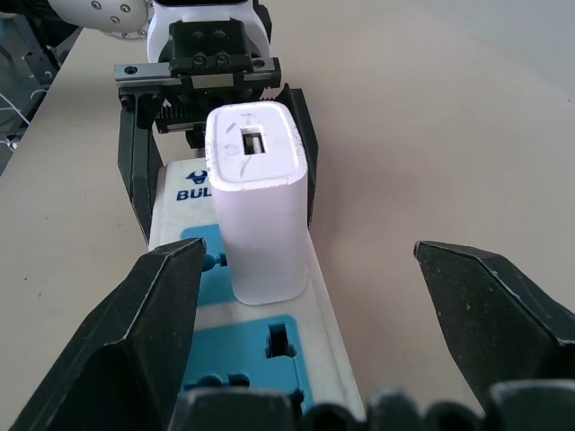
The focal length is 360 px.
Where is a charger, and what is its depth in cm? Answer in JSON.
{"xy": [261, 206], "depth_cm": 8.9}
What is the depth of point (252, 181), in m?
0.087
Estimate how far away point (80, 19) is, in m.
0.214
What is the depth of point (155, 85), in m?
0.153
